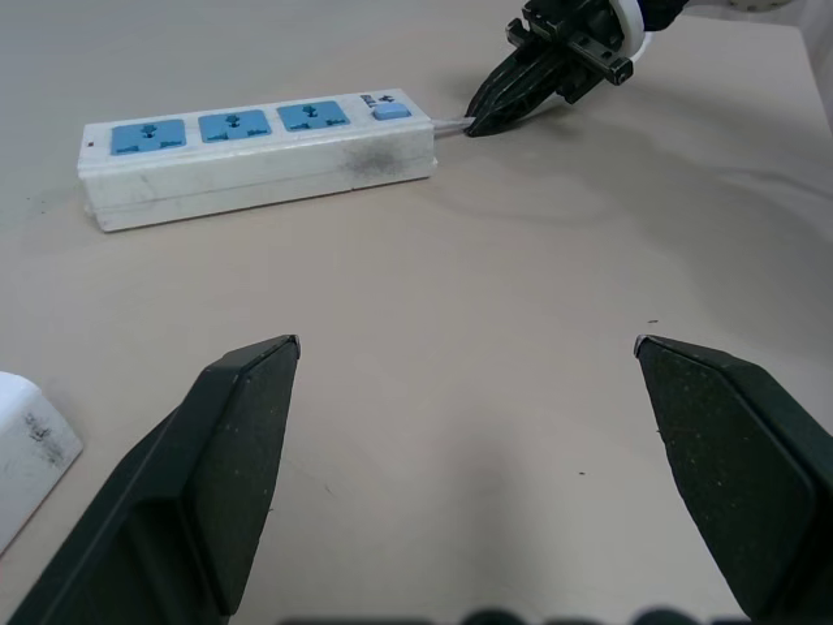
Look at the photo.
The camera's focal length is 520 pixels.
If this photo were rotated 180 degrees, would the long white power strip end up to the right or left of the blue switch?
Right.
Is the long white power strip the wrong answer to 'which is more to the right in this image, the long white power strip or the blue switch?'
Yes.
